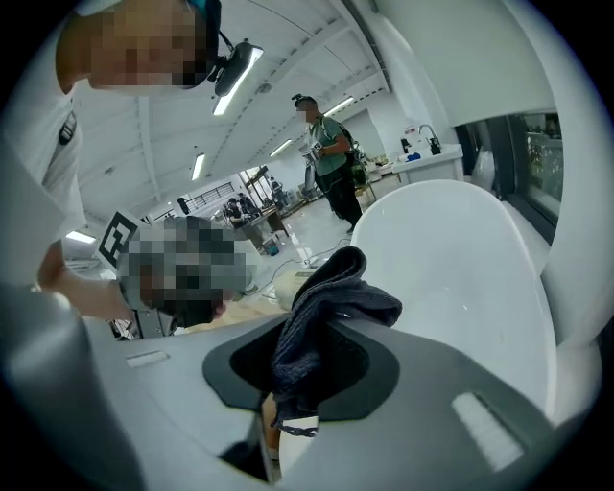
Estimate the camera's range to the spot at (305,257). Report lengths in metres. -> 2.183m
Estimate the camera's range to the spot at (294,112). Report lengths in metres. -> 3.153m
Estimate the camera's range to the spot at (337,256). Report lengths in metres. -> 0.113m
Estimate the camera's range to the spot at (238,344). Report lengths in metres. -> 0.065m
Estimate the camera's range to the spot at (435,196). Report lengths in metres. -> 0.629m
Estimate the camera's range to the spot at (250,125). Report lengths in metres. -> 2.878m
